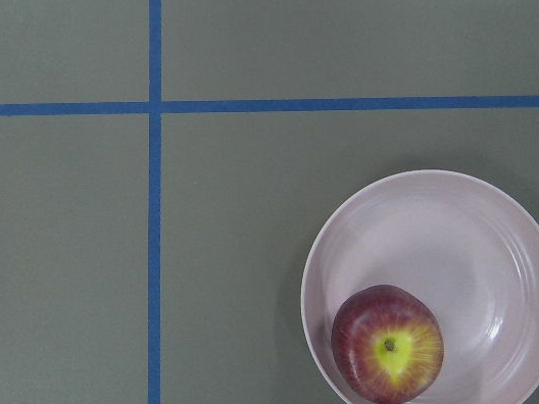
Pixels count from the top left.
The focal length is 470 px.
<question>How wide is the apple near (x=387, y=338), for grasping purposes?</question>
<answer>The width across the apple near (x=387, y=338) works out to 7.8cm.</answer>
<question>How far from the apple near (x=387, y=338) is the plate near (x=441, y=236)?</question>
<answer>The Euclidean distance from the plate near (x=441, y=236) to the apple near (x=387, y=338) measures 11.0cm.</answer>
<question>Which of these is closer to the viewer: the apple near (x=387, y=338) or the plate near (x=441, y=236)?</question>
<answer>Measured from the camera, the closer of the apple near (x=387, y=338) and the plate near (x=441, y=236) is the apple.</answer>
